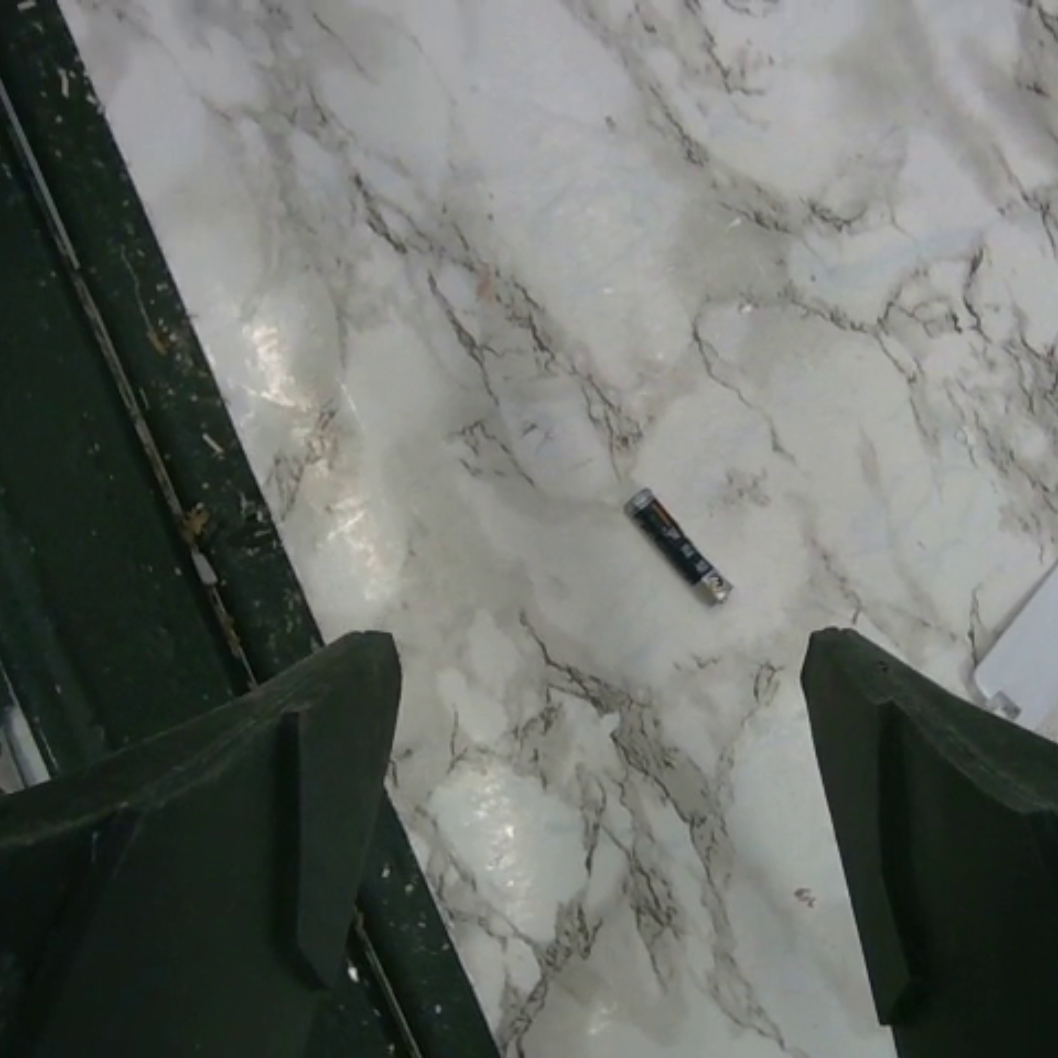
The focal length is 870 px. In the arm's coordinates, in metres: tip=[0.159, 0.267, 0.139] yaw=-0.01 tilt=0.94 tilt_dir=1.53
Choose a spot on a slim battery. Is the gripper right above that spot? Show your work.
Slim battery: at (646, 512)
Where the gripper would land: (600, 625)
Gap right in the picture ≈ 0.015 m
Gap up in the picture ≈ 0.035 m
Picture right, in the arm's axes = (cos(yaw), sin(yaw)) = (cos(-0.01), sin(-0.01)) = (1.000, -0.010)
Picture up, in the arm's axes = (-sin(yaw), cos(yaw)) = (0.010, 1.000)
Move = gap right * picture right + gap up * picture up = 0.015 * (1.000, -0.010) + 0.035 * (0.010, 1.000) = (0.015, 0.035) m
Target = tip + move = (0.159, 0.267) + (0.015, 0.035) = (0.174, 0.302) m
Length of the move = sqrt(0.015^2 + 0.035^2) = 0.038 m
Lined up (within 0.02 m)? 0.038 >= 0.02, so no
